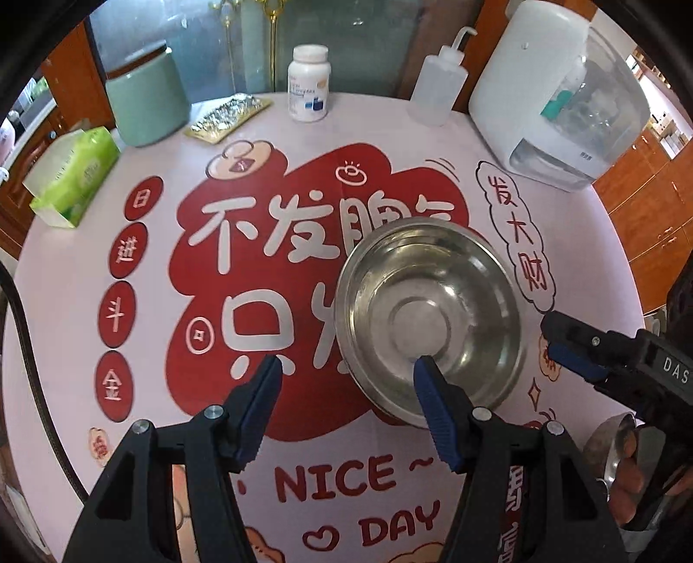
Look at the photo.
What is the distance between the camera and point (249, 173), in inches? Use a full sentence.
Point (249, 173) has a depth from the camera of 9.8 inches.

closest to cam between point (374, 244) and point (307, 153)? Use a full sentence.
Between point (374, 244) and point (307, 153), the one closer to the camera is point (374, 244).

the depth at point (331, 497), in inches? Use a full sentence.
The picture puts point (331, 497) at a depth of 6.3 inches.

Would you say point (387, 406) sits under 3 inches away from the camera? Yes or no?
no

